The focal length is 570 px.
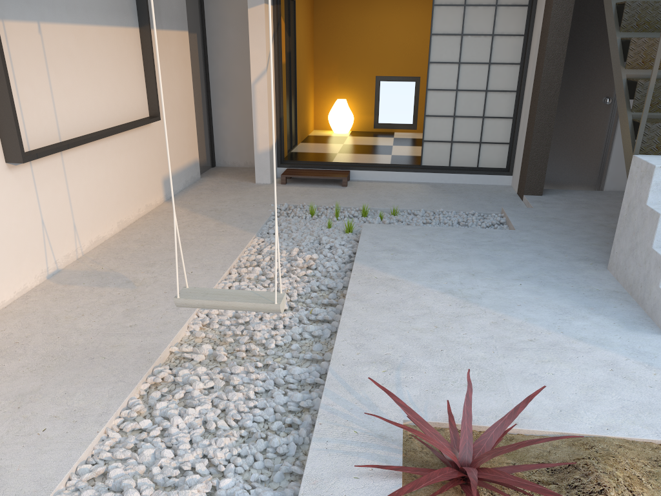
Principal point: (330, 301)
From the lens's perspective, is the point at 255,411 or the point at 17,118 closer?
the point at 255,411

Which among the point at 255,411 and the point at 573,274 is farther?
the point at 573,274

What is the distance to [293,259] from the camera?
402cm

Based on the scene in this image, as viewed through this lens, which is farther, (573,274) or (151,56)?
(151,56)

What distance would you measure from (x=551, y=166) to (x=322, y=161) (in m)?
2.48

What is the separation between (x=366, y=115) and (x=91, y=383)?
23.4 feet

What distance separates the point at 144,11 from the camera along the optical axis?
4.54m

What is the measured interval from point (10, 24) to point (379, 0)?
6134 mm

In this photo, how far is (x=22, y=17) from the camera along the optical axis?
10.5 ft

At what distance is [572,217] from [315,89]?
511 centimetres

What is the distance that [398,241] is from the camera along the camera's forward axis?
13.7ft

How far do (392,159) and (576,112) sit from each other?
2035 mm

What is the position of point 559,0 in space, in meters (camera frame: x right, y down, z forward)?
(1.93, -2.53, 4.80)

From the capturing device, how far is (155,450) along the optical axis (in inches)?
84.5

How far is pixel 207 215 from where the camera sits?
496 centimetres

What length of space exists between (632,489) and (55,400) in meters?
2.21

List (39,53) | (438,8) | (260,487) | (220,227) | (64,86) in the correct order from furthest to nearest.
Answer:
1. (438,8)
2. (220,227)
3. (64,86)
4. (39,53)
5. (260,487)

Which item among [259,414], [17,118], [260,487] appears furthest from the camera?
[17,118]

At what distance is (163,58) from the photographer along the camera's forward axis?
5.14 metres

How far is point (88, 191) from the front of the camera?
13.2ft

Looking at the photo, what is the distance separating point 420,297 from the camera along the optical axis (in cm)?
326

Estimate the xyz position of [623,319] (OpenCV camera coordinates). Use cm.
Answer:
(155, 9, 303)

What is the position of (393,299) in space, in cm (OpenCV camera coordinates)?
(36, -1, 322)
